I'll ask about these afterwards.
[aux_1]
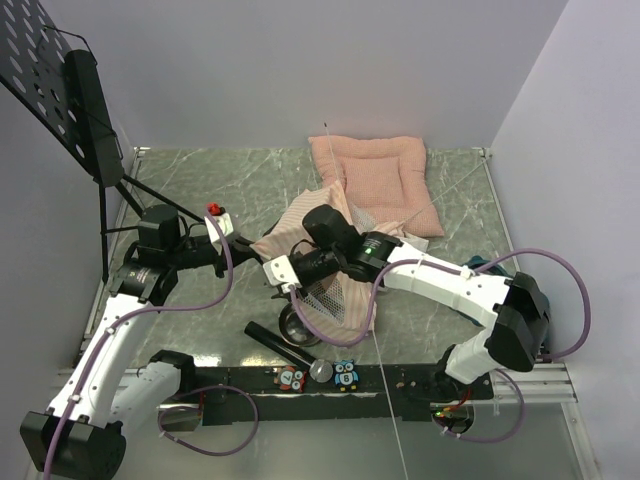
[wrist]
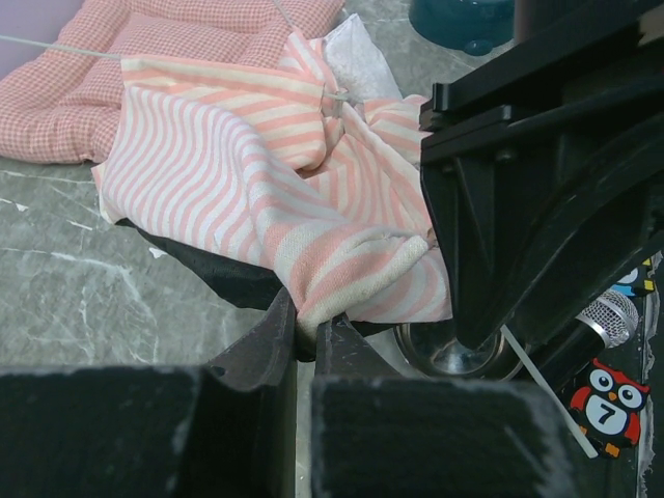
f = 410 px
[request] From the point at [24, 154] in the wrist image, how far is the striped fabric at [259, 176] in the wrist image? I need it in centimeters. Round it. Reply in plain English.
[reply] I get 47 cm.
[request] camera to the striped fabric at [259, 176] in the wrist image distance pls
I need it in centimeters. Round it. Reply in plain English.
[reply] About 16 cm from the camera.
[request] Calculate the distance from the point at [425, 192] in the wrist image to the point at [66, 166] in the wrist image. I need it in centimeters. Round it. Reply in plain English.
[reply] That's roughly 52 cm.
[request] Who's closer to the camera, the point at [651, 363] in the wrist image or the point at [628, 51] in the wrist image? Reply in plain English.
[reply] Should be the point at [628, 51] in the wrist image.
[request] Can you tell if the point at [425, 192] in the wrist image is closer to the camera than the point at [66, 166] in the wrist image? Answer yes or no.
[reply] yes
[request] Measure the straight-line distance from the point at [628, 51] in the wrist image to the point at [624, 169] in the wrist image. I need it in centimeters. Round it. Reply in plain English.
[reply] approx 3 cm
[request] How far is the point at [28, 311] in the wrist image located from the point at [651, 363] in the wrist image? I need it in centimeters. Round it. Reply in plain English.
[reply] Best guess: 61 cm.
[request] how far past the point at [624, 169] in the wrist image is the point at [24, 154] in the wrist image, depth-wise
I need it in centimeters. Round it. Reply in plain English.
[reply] The gap is 38 cm.
